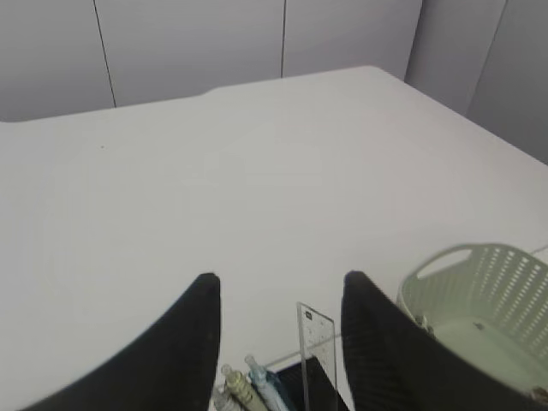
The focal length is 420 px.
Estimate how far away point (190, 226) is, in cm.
52.7
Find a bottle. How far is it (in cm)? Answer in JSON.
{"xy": [269, 385], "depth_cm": 25.0}
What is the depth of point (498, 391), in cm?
6.6
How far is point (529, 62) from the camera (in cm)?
93.2
